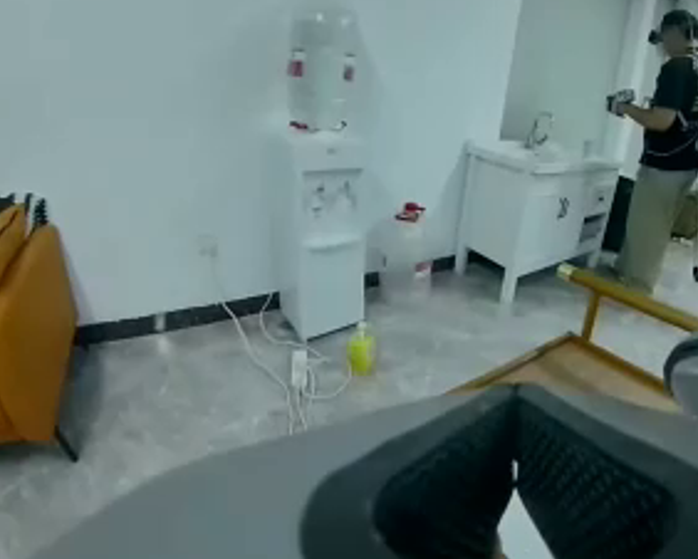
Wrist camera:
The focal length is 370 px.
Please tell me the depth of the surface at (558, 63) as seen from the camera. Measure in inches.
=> It's roughly 76.9 inches from the lens.
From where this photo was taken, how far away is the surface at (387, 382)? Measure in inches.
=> Its depth is about 58.1 inches.
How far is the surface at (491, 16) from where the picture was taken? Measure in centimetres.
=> 156.0 centimetres, roughly.
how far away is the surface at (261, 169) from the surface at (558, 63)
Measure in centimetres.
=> Close to 202.9 centimetres.
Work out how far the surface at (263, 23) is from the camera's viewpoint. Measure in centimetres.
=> Estimated at 129.0 centimetres.
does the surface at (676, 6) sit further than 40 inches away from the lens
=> Yes
